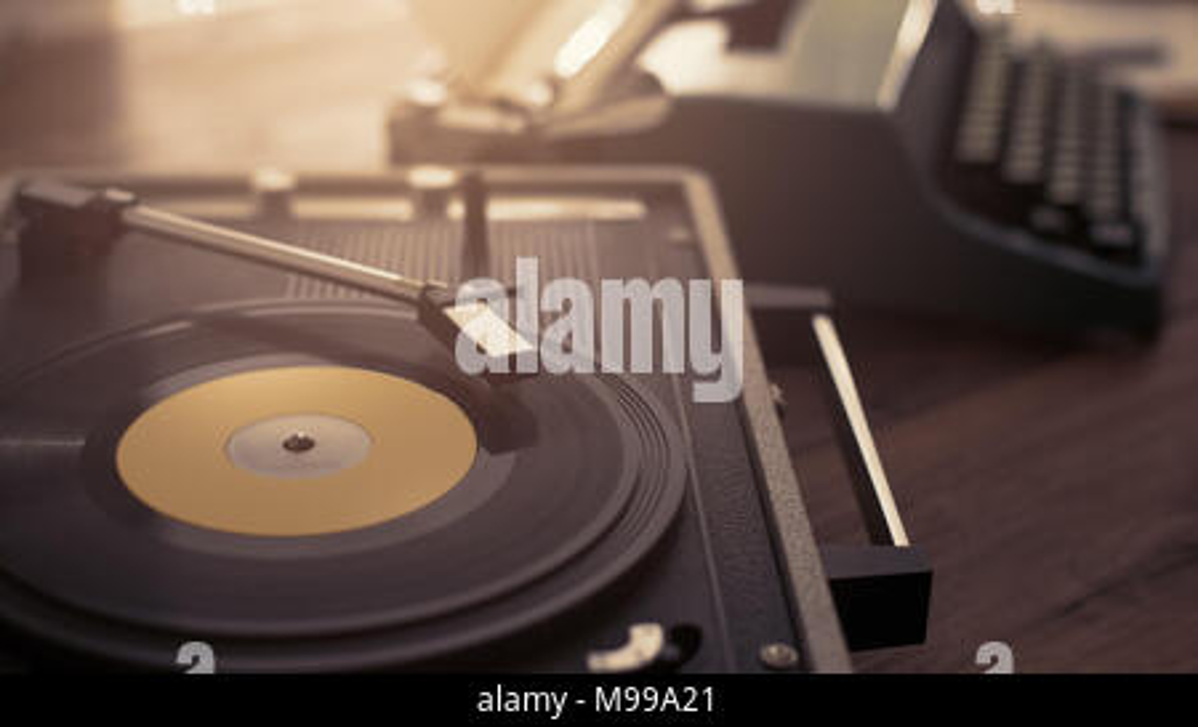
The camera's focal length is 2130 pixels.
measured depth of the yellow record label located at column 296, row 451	53.3 centimeters.
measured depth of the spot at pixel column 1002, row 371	76.5 centimeters.
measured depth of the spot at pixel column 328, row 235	66.4 centimeters.
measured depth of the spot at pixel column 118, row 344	57.0 centimeters.
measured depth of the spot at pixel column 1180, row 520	66.3 centimeters.
